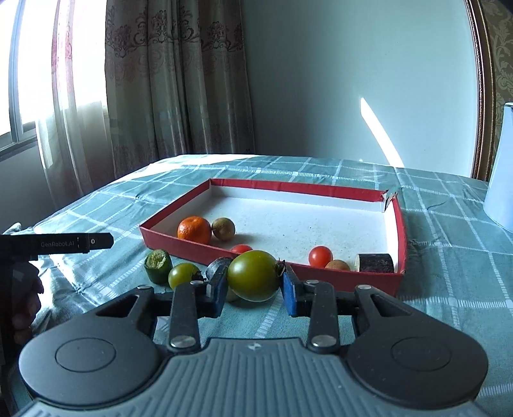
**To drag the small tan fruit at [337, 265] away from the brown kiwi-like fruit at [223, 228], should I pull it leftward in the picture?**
no

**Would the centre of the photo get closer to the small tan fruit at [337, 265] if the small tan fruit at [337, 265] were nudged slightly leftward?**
yes

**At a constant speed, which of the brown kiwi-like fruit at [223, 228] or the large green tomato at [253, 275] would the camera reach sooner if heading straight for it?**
the large green tomato

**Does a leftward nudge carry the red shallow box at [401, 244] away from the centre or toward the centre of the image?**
toward the centre

